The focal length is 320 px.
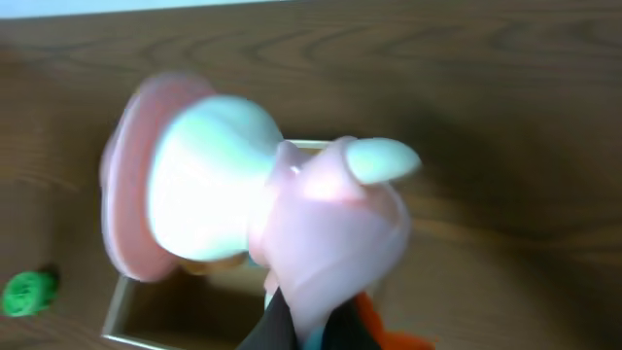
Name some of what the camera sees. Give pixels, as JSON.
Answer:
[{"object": "duck", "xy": [291, 194]}]

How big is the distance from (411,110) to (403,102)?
0.014 meters

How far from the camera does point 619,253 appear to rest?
0.284 metres

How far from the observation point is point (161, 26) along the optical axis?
0.540 meters

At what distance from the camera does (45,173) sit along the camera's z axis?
47.8 cm

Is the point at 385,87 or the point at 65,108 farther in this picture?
the point at 65,108

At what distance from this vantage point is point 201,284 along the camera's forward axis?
35.6 cm

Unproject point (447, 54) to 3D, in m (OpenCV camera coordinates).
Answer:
(0.176, -0.150, 0.396)

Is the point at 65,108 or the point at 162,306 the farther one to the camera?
the point at 65,108

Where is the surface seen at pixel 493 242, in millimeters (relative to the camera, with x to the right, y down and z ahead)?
(183, 68, 309)

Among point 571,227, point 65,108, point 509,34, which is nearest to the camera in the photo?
point 571,227

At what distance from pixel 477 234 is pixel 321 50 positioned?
1.009 feet

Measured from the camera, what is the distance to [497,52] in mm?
381

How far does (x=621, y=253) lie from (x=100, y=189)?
601 mm

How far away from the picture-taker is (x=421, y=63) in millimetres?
400

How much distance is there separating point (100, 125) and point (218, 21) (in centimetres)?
24.9

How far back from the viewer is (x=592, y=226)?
0.971ft

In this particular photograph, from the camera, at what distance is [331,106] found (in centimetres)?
40.6
